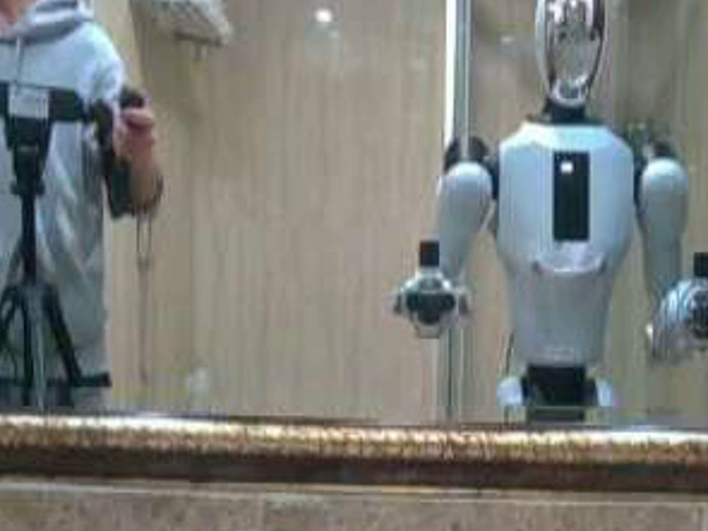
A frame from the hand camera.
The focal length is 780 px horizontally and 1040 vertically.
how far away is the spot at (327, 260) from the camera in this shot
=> 291.2 cm or so.
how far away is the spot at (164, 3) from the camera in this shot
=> 241.0 cm or so.
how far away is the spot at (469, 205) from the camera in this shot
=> 87.4 cm or so.
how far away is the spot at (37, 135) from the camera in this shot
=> 85.7 cm or so.
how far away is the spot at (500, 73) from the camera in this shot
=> 285.4 cm or so.
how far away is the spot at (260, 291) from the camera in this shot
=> 291.2 cm or so.
